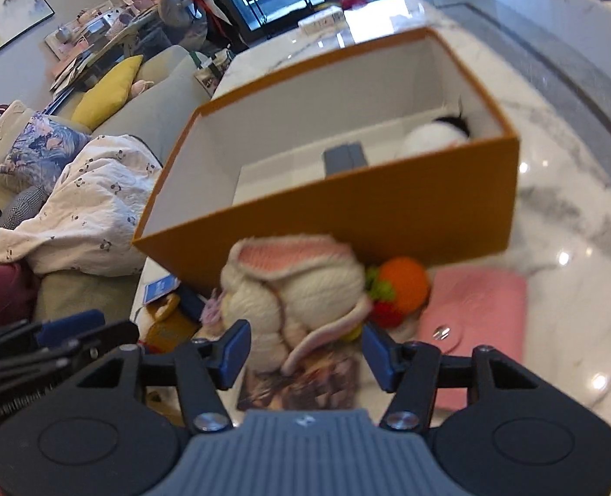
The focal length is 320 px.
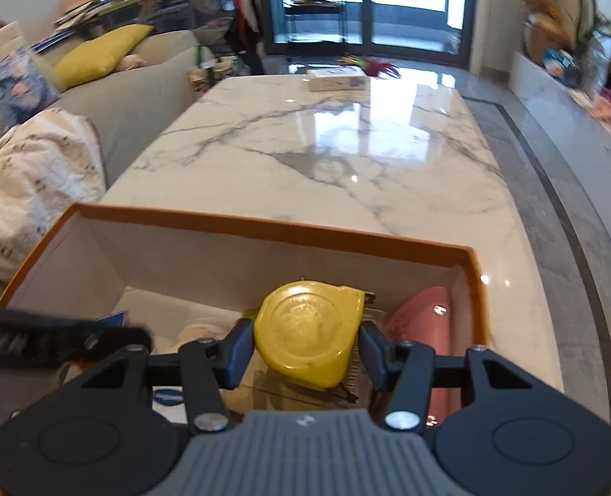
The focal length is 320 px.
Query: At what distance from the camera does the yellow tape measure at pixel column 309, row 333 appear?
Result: Roughly 13.6 cm
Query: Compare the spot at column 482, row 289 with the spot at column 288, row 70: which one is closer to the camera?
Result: The spot at column 482, row 289
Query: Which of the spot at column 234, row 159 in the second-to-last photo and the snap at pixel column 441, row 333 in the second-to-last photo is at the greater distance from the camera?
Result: The spot at column 234, row 159 in the second-to-last photo
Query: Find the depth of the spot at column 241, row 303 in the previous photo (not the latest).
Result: Roughly 20.7 cm
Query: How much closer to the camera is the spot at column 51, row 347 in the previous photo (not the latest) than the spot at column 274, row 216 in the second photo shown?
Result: 20.5 cm
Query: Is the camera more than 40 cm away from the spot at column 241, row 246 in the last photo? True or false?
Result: False
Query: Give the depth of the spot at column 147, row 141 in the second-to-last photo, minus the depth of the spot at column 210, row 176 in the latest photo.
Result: 57.7 cm
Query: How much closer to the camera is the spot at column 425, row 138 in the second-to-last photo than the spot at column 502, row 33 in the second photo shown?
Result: 146.0 cm
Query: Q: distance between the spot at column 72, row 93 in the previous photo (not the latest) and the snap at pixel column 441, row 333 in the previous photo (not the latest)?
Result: Roughly 216.7 cm
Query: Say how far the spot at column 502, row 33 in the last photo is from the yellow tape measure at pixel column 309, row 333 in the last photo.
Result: Roughly 269.8 cm
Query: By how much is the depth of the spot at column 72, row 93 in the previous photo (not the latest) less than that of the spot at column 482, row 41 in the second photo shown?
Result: 41.2 cm
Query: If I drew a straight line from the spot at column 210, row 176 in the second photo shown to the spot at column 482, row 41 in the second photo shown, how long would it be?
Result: Roughly 250.4 cm
